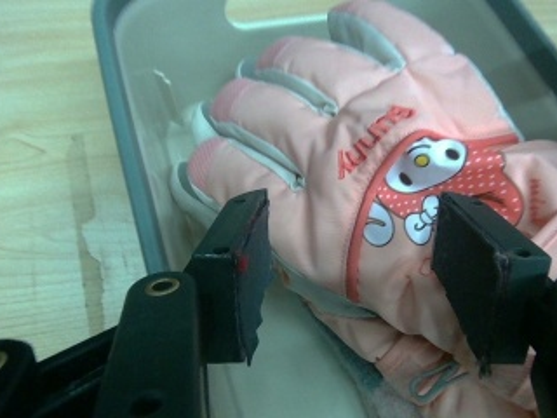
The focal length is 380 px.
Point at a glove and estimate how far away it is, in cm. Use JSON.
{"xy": [361, 126], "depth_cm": 10.0}
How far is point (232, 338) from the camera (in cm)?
7.4
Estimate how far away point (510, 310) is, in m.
0.068
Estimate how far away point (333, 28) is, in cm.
15.4
